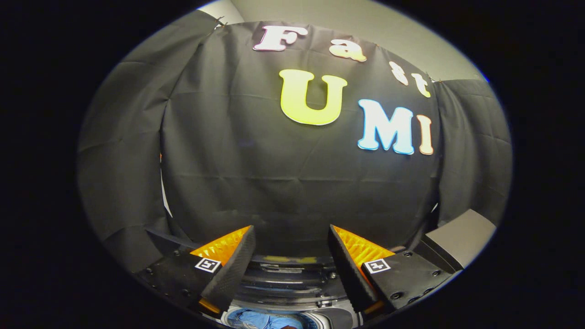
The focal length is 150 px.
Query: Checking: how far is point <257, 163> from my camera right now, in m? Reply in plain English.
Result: Point <257, 163> lies at roughly 0.562 meters from the camera.
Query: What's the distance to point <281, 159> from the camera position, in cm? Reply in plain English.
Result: The distance from the camera to point <281, 159> is 57.8 centimeters.
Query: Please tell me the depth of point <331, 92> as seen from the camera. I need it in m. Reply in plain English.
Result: Point <331, 92> sits 0.570 meters from the camera.
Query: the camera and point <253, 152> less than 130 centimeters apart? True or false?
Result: True.
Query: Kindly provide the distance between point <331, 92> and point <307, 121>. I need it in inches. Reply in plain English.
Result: Point <331, 92> and point <307, 121> are 8.2 inches apart.
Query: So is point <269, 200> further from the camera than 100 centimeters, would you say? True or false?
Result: False.
